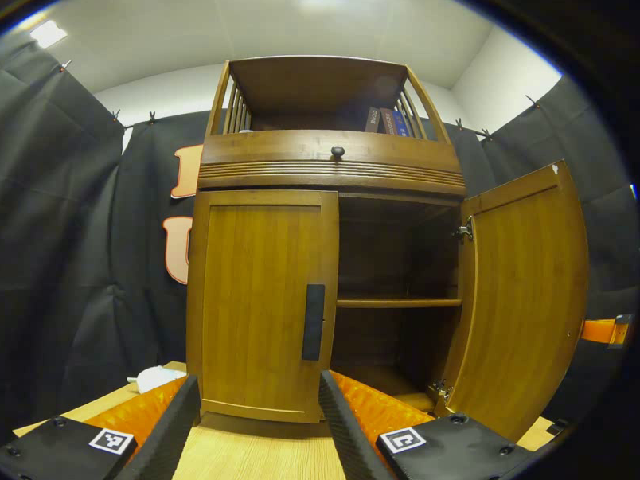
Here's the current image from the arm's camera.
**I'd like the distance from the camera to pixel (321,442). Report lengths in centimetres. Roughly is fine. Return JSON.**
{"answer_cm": 42}

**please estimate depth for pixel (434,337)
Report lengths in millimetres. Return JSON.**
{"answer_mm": 558}

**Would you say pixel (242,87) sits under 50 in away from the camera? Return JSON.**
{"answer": true}

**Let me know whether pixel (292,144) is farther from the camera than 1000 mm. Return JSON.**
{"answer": false}

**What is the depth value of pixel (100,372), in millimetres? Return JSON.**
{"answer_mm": 632}

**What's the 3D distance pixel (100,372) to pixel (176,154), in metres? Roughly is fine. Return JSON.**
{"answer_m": 1.22}

